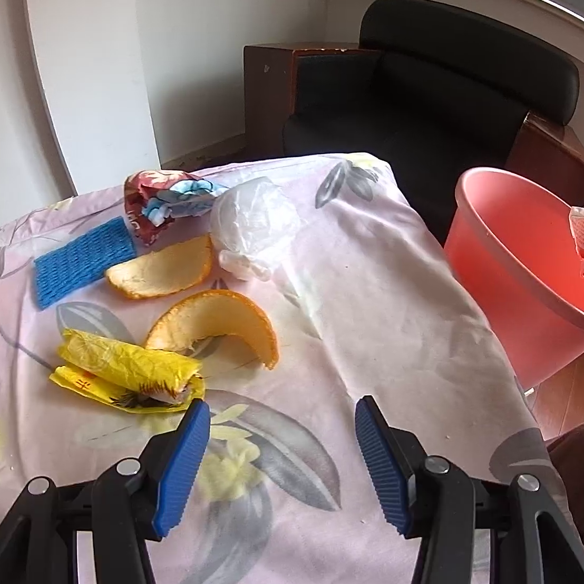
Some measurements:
Is the pink bin at (x=525, y=246) on the right-hand or left-hand side of the white plastic bag at (x=256, y=222) in this picture?
A) right
B) left
A) right
If the robot picked up the yellow wrapper at (x=142, y=370), would it need to carry it left or right to reach the pink bin at (x=525, y=246)?
A) left
B) right
B) right
Can you tell whether the pink bin at (x=525, y=246) is farther from the camera or closer to it than the white plastic bag at (x=256, y=222)?
A) farther
B) closer
A) farther
Is the white plastic bag at (x=256, y=222) more than 3 cm wide?
A) Yes
B) No
A) Yes
Look at the pink bin at (x=525, y=246). Is the yellow wrapper at (x=142, y=370) closer to the camera than that, or farther?
A) farther
B) closer
B) closer
For moving the white plastic bag at (x=256, y=222) to the yellow wrapper at (x=142, y=370), state the direction in the image: up or down.
A) up
B) down
B) down
If the yellow wrapper at (x=142, y=370) is your reference, is the pink bin at (x=525, y=246) up or down in this image?
A) up
B) down
A) up
